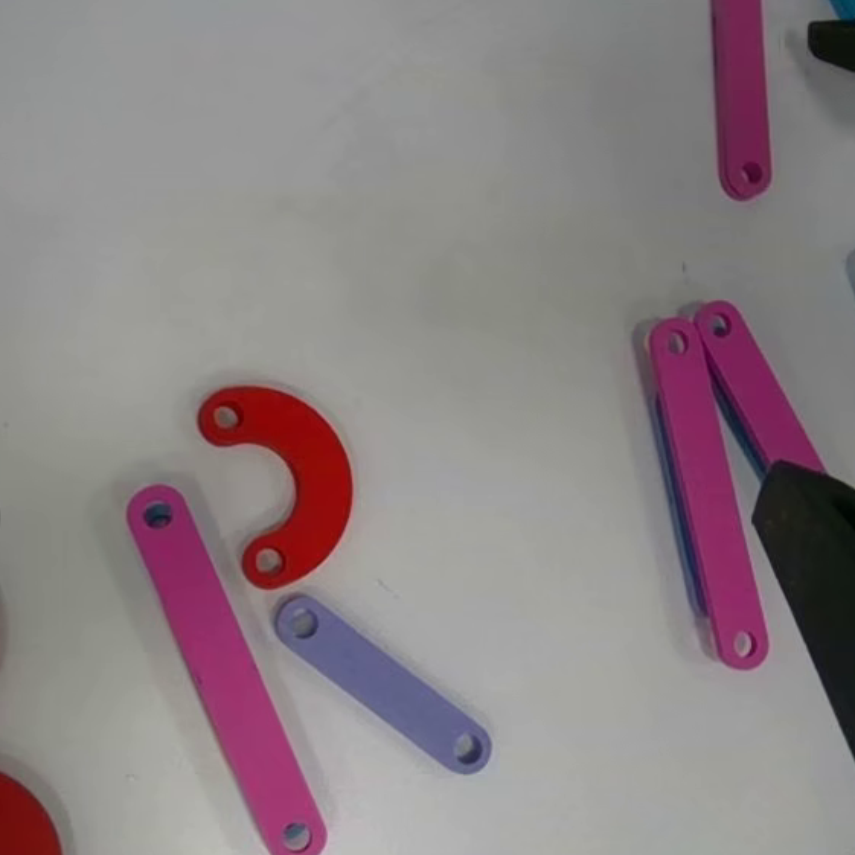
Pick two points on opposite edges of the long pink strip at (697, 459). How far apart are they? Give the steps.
Real span ≈ 12.9 cm
Edge pixels: (667, 320), (744, 668)
Span in the image = √((744 - 667)² + (668 - 320)²) = 356 px
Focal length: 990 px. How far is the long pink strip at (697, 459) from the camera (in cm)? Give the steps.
Distance = focal length · real span / span in the image = 990 · 12.9 / 356 = 35.9 cm
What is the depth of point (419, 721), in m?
0.332
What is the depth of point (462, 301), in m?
0.356
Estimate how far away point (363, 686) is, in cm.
32.9
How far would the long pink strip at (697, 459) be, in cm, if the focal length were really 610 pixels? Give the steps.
Distance = focal length · real span / span in the image = 610 · 12.9 / 356 = 22.1 cm
